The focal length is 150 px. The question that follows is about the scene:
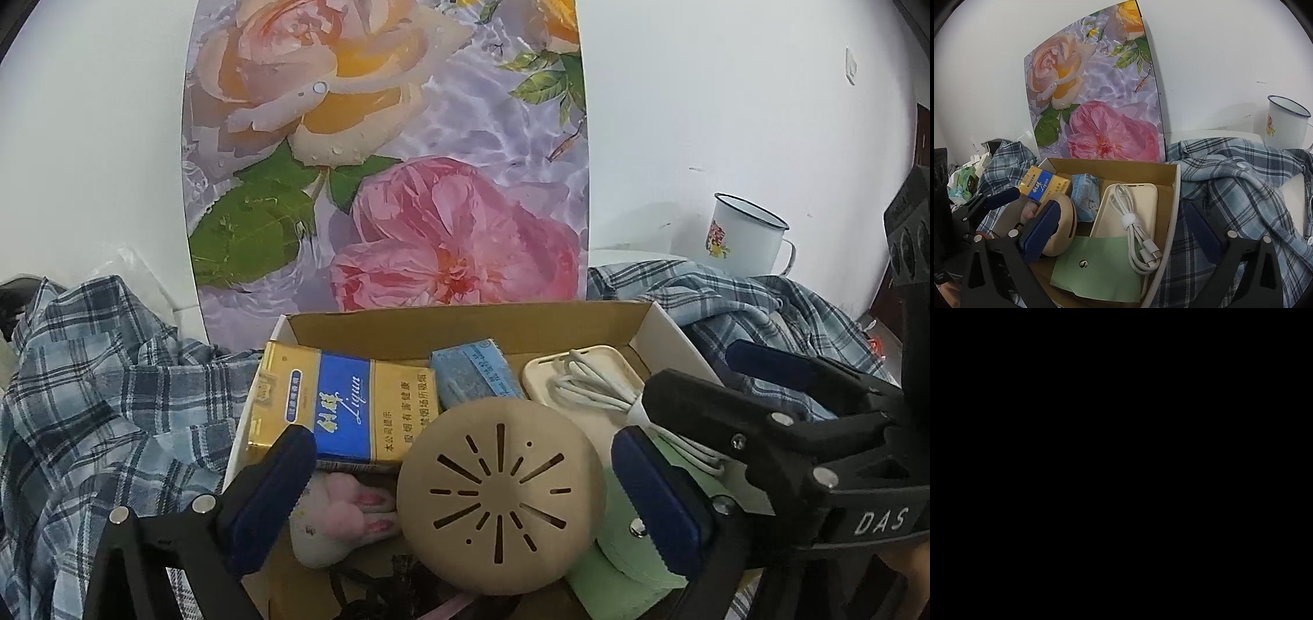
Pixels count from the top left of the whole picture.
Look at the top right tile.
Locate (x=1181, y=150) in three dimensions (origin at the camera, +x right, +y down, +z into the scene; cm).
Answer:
(9.4, -0.6, 22.8)

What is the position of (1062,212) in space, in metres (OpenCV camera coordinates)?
(-0.066, 0.063, 0.141)

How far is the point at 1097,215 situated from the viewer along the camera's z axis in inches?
6.69

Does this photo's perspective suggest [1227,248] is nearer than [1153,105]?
Yes

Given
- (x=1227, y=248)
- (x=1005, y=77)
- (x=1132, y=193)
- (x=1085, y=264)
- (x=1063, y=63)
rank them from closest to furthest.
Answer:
(x=1227, y=248) < (x=1085, y=264) < (x=1132, y=193) < (x=1063, y=63) < (x=1005, y=77)

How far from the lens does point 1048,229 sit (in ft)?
0.268

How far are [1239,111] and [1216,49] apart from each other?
149 mm

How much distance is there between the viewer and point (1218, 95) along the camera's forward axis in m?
0.253

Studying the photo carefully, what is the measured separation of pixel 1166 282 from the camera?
0.097m

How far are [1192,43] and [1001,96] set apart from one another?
0.589 meters

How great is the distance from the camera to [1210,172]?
0.467ft

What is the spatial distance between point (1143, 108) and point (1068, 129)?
151mm

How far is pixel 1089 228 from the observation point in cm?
16.7

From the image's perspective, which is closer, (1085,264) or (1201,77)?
(1085,264)

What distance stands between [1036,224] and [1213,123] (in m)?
0.357

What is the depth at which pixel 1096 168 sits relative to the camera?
8.75 inches

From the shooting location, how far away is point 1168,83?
27.1 centimetres
